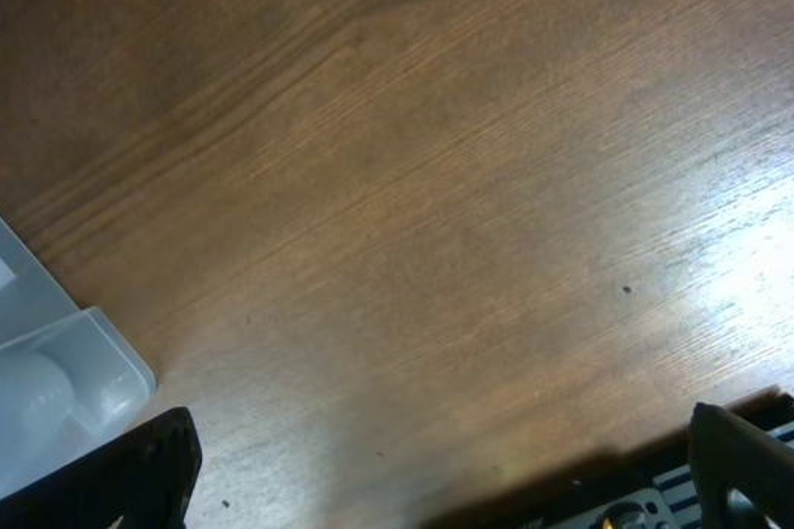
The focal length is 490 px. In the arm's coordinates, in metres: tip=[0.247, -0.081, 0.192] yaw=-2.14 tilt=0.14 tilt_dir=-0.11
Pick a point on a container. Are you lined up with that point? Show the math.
Container: at (30, 380)
Spot straight below the gripper: (455, 212)
Offset right in the image ≈ -0.290 m
Offset up in the image ≈ -0.122 m
Image right, in the arm's axes = (cos(yaw), sin(yaw)) = (cos(-2.14), sin(-2.14)) = (-0.539, -0.842)
Image up, in the arm's axes = (-sin(yaw), cos(yaw)) = (0.842, -0.539)
Move = offset right × image right + offset up × image up = -0.290 × (-0.539, -0.842) + (-0.122) × (0.842, -0.539) = (0.054, 0.310) m
New position = tip + move = (0.247, -0.081) + (0.054, 0.310) = (0.301, 0.229) m
Length of the move = √(0.054² + 0.310²) = 0.315 m
Lined up (within 0.02 m)? 0.315 ≥ 0.02, so no
